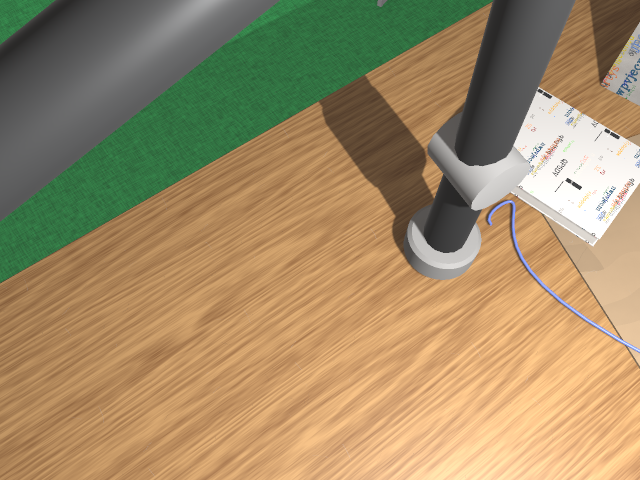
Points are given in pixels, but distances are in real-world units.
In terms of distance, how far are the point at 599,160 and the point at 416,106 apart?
0.716ft

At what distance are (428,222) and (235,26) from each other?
1.407 feet

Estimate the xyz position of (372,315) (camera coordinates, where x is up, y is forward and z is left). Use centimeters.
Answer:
(-7.7, 64.0, -5.3)

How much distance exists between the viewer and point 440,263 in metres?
0.63

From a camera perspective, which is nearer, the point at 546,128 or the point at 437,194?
the point at 437,194

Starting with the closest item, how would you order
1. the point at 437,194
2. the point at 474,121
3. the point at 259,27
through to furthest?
the point at 474,121 < the point at 437,194 < the point at 259,27

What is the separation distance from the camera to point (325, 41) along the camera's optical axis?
75.61 inches

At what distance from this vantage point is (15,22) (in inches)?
75.70

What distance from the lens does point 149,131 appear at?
1.75 metres

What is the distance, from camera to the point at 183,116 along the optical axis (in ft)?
5.83

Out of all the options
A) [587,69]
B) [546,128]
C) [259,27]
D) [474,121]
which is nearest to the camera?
[474,121]

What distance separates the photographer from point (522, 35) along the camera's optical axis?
367 mm

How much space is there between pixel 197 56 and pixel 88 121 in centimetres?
4.3

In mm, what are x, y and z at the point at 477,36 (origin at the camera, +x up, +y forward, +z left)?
(266, 821, -206)

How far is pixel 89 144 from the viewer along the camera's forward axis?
0.724 feet

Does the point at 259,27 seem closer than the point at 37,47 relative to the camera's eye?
No

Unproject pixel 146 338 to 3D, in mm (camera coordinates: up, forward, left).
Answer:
(-98, 623, 172)

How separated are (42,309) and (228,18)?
1.679 feet

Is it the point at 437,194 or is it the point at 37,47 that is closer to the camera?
the point at 37,47

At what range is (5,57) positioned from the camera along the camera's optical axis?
0.20m

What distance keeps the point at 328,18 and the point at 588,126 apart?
138.5cm

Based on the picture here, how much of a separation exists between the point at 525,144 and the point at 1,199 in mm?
616

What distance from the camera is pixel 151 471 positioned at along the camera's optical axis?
56.6 cm
